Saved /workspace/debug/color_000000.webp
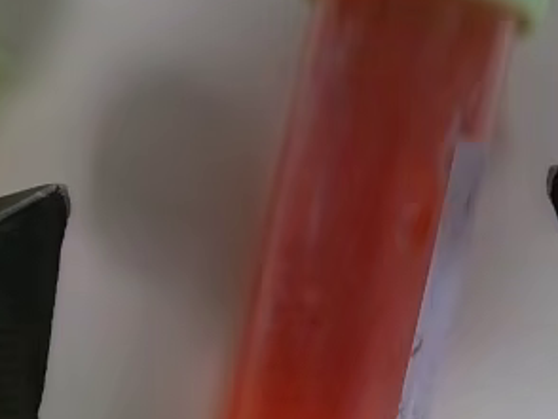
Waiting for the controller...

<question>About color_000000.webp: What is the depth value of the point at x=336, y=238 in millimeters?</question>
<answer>99 millimetres</answer>
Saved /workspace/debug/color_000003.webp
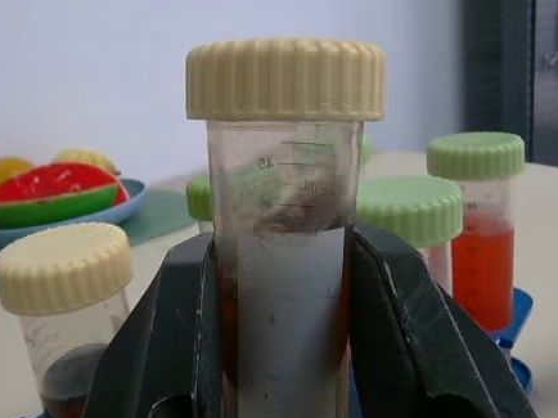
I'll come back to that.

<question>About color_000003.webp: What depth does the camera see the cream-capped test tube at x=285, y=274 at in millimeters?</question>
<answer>83 millimetres</answer>
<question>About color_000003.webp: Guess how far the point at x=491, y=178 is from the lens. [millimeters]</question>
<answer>193 millimetres</answer>
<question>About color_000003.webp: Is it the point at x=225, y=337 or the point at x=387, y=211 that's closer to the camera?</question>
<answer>the point at x=225, y=337</answer>
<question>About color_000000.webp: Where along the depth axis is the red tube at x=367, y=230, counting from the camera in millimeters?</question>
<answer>99 millimetres</answer>
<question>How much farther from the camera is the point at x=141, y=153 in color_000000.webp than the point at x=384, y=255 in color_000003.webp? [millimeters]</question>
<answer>36 millimetres</answer>
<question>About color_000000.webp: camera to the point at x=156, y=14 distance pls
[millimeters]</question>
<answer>115 millimetres</answer>
